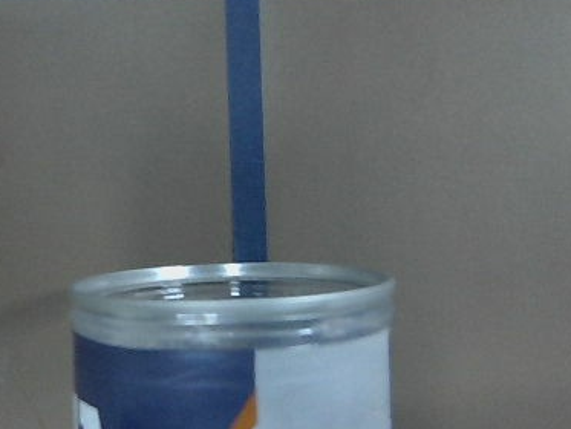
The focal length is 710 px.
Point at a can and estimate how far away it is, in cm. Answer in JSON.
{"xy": [231, 405], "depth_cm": 16.1}
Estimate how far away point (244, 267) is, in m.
0.205
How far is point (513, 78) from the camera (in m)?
0.207
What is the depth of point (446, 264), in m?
0.207
